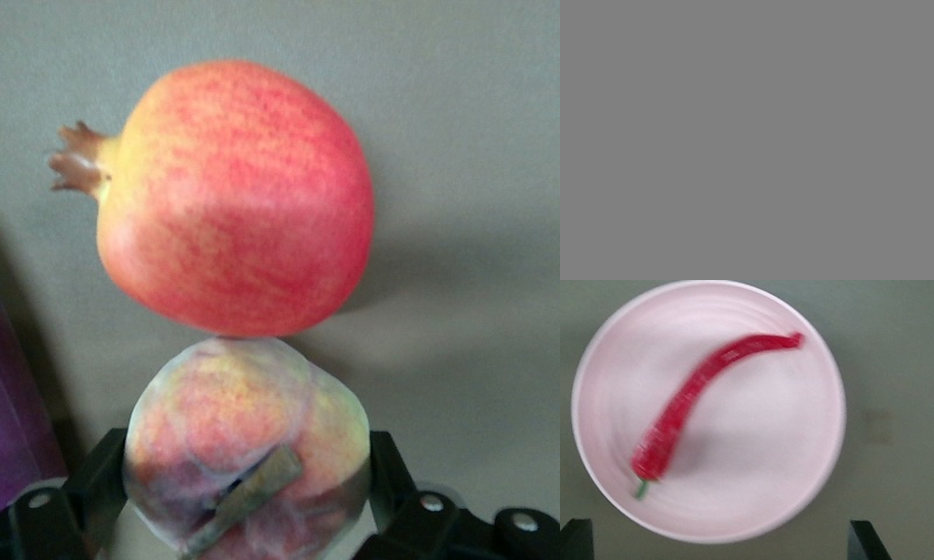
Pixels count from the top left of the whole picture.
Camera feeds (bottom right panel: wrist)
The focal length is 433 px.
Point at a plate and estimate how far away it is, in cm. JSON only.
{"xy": [801, 462], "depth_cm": 33.9}
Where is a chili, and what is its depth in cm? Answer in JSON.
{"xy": [688, 391], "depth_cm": 32.8}
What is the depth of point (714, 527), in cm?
33.8
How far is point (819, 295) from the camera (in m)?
0.337
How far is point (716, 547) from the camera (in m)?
0.355
